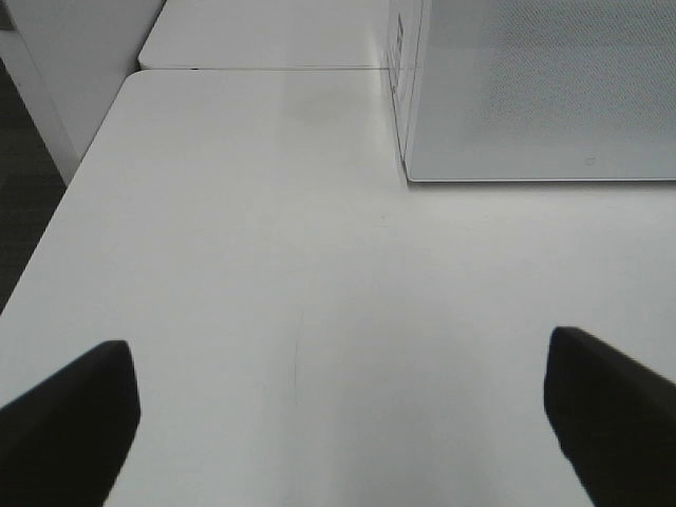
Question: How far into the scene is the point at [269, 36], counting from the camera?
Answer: It's 74.7 cm away.

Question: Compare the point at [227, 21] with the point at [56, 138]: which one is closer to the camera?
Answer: That would be the point at [56, 138].

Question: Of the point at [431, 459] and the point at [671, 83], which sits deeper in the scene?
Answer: Looks like the point at [671, 83].

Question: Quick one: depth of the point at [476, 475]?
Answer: It's roughly 34.1 cm from the lens.

